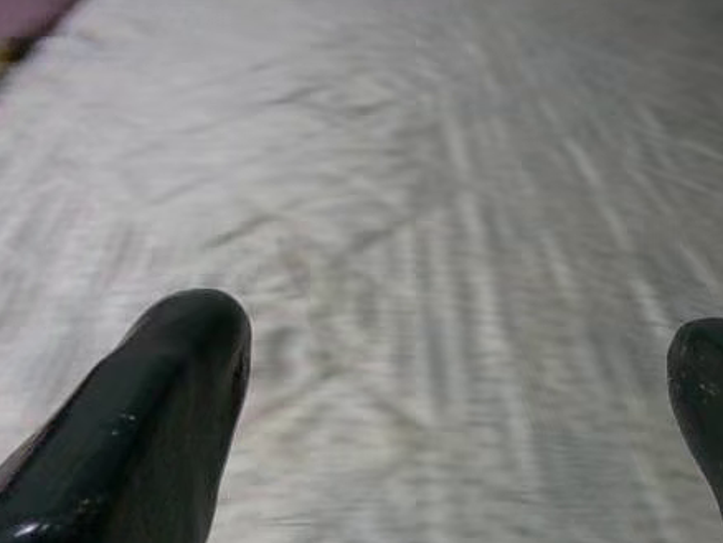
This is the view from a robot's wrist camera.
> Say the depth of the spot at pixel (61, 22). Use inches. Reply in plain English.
The spot at pixel (61, 22) sits 40.0 inches from the camera.
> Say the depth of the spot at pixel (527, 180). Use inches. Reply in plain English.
The spot at pixel (527, 180) sits 28.8 inches from the camera.
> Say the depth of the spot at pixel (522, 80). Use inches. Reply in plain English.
The spot at pixel (522, 80) sits 36.5 inches from the camera.
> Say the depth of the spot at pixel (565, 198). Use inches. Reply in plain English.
The spot at pixel (565, 198) sits 27.9 inches from the camera.
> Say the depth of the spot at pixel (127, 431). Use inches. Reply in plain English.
The spot at pixel (127, 431) sits 2.6 inches from the camera.
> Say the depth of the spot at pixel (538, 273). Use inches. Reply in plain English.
The spot at pixel (538, 273) sits 24.1 inches from the camera.
